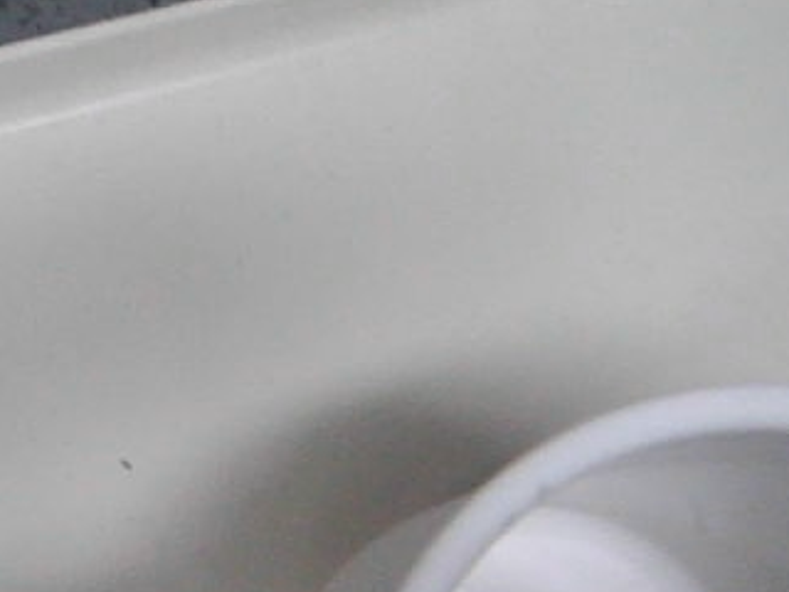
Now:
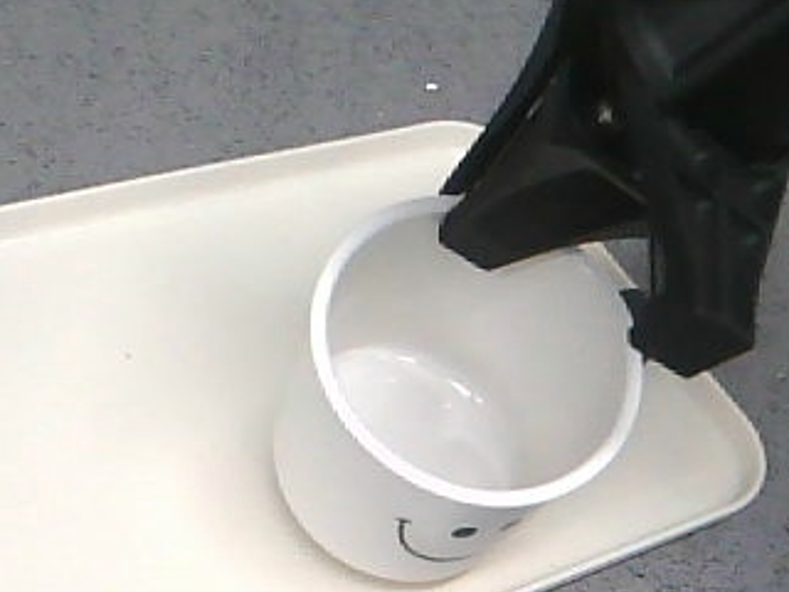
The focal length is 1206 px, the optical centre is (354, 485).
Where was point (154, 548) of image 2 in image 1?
out of view
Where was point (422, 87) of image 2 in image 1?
out of view
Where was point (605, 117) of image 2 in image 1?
out of view
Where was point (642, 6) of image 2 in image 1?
out of view
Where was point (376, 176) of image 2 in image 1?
out of view
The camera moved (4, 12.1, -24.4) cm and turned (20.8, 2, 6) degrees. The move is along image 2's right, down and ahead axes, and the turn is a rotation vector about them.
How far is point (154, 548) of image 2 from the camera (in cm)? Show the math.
Match in image 1: out of view, so can't triangulate
Depth by eye ≈ 39.0 cm
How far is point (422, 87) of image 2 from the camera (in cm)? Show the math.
Match in image 1: out of view, so can't triangulate
Depth by eye ≈ 57.0 cm
